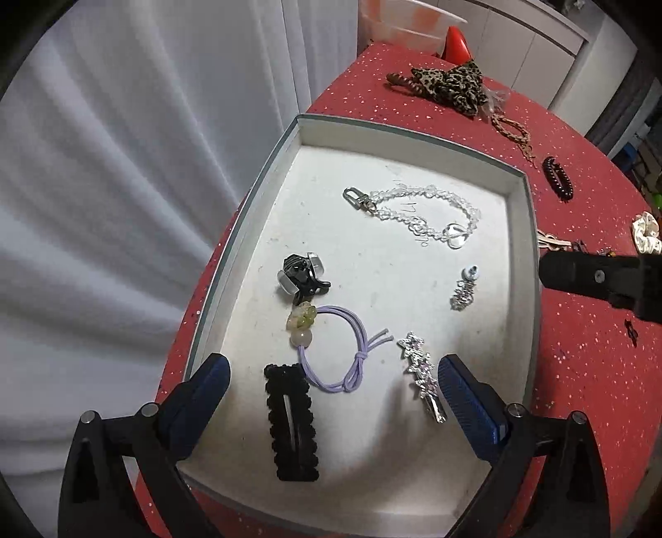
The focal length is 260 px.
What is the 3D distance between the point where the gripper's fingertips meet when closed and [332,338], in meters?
0.030

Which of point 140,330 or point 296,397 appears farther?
point 140,330

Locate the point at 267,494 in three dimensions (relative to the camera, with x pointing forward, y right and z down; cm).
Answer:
(12.9, -4.6, 14.8)

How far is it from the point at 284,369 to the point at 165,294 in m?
0.420

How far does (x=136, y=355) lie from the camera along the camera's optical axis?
0.396 m

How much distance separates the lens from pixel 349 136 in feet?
0.630

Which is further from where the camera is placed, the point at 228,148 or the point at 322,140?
the point at 228,148

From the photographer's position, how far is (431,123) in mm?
225

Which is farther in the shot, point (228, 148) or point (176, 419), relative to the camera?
point (228, 148)

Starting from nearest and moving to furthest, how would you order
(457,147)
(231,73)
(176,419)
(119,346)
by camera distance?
(176,419) → (457,147) → (231,73) → (119,346)

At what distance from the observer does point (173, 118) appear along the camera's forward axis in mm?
246

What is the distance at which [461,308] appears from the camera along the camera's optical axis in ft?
0.533

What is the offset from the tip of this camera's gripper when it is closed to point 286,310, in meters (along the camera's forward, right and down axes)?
(0.037, -0.031, -0.016)

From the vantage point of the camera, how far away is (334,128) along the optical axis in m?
0.189

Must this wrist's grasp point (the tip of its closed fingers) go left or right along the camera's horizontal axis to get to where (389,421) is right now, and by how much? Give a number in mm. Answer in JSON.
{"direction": "right", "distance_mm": 36}

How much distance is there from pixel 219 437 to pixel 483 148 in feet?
1.178

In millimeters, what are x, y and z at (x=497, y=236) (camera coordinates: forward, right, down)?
(179, 136, -38)

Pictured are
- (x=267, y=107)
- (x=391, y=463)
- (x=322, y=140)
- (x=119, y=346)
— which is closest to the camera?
(x=391, y=463)

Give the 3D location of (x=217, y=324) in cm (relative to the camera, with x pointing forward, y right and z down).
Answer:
(15.3, -7.6, 2.7)

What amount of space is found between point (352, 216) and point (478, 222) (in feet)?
0.344

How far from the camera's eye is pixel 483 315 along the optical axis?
161 millimetres

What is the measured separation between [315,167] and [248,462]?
0.770 feet

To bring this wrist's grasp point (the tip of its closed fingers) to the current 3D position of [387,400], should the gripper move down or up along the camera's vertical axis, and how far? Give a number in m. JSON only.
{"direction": "down", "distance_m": 0.040}

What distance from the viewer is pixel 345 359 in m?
0.156

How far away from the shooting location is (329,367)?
155 millimetres

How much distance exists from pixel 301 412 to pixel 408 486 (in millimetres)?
93

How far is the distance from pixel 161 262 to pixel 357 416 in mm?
411
